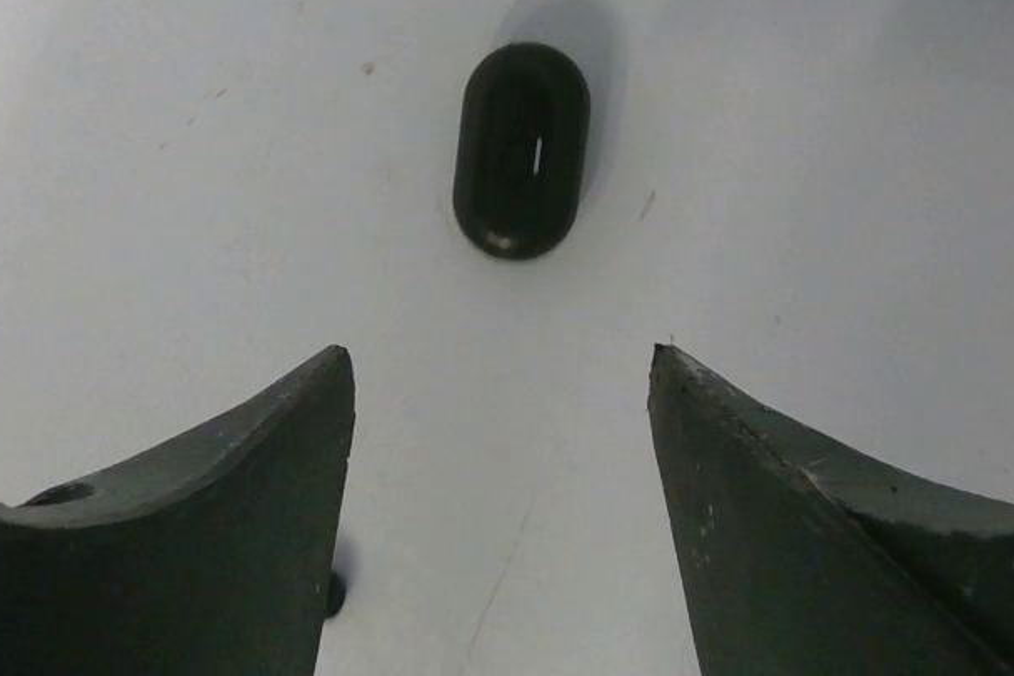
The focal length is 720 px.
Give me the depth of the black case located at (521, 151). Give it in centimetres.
About 21.4 centimetres
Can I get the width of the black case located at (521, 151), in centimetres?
About 3.8 centimetres
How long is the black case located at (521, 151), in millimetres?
About 64 millimetres
